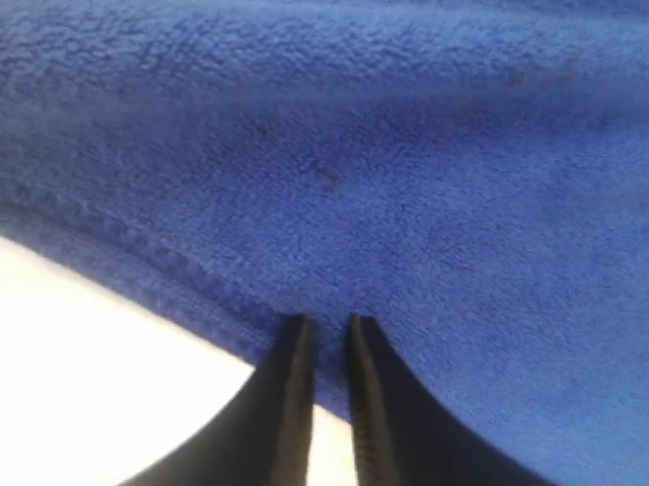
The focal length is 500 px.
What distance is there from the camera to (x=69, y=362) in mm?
117

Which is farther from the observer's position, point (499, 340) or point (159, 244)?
point (499, 340)

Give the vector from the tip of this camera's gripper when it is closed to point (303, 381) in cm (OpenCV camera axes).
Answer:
(-0.5, -0.3, -2.9)

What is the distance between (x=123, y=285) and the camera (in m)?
0.11

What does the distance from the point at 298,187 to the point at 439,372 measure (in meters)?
0.06

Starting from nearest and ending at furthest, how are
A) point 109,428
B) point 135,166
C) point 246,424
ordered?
point 246,424, point 135,166, point 109,428

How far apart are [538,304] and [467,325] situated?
0.067 ft

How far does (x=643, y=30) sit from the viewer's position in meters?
0.11

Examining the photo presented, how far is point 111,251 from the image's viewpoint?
0.10 m

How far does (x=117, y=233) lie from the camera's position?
0.10 metres

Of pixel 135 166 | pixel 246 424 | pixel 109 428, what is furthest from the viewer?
pixel 109 428

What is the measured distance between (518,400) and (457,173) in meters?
0.07

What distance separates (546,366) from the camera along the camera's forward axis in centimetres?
13.8

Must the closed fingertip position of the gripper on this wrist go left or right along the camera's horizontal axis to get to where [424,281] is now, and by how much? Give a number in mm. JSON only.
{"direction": "right", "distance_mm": 23}

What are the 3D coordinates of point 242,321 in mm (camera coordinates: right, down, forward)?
(-18, 23, 114)

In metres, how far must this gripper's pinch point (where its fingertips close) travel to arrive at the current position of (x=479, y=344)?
0.04

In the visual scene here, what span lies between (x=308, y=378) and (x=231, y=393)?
38 millimetres

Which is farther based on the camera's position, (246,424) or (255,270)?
(255,270)

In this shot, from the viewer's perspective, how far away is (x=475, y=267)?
4.87 inches

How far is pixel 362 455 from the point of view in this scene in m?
0.09

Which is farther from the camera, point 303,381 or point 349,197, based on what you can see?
point 349,197

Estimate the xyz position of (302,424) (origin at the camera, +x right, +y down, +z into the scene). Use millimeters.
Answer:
(-4, 36, 89)

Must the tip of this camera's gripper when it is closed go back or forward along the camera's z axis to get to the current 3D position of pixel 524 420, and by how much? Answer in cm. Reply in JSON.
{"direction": "forward", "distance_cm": 2.3}

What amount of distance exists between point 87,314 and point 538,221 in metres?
0.11

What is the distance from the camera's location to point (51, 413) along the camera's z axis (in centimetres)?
11.9

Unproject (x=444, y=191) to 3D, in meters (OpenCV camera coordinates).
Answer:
(0.028, -0.007, 0.117)

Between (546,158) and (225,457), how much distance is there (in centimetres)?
9.8
